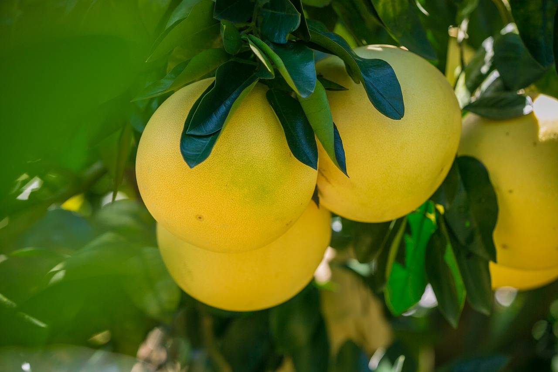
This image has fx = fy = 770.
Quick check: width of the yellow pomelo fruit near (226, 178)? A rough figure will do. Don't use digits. one hundred thirty-two millimetres
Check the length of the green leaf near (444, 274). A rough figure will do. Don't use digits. one hundred thirteen millimetres
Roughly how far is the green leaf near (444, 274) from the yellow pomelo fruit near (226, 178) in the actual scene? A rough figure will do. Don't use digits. two hundred ninety-one millimetres
